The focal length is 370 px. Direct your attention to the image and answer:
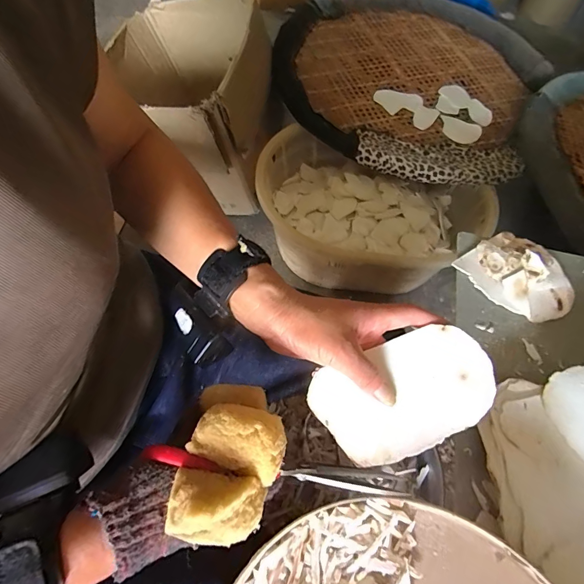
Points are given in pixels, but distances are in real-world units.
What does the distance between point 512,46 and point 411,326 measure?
135.4cm

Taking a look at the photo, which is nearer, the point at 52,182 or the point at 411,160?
the point at 52,182

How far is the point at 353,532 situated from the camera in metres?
0.330

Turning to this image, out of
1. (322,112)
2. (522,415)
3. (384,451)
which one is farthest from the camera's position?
(322,112)

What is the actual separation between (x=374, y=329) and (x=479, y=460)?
199 mm

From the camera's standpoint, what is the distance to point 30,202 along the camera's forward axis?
170mm

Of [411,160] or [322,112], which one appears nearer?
[411,160]

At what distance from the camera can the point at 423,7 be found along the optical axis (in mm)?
1288

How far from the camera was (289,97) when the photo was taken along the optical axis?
106.1cm

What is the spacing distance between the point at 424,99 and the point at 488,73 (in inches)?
10.99

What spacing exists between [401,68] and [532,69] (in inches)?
17.92

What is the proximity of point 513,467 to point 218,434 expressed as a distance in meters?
0.278

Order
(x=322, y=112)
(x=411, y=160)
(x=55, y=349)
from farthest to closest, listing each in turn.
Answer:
(x=322, y=112) → (x=411, y=160) → (x=55, y=349)

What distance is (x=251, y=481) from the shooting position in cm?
24.0

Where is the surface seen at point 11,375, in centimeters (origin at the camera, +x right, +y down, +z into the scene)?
(-13.2, 3.9, 18.8)

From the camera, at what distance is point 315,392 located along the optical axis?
0.297 metres

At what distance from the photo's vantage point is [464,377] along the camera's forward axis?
0.972 ft

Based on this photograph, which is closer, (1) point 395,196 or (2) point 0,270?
(2) point 0,270

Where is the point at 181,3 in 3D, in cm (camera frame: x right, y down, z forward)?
(-32.6, -85.8, 107.1)

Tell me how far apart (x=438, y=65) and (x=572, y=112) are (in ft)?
1.372

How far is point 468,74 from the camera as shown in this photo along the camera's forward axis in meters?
1.103

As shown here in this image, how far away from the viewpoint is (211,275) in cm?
28.9

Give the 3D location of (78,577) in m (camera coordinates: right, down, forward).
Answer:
(-0.120, 0.161, 0.232)
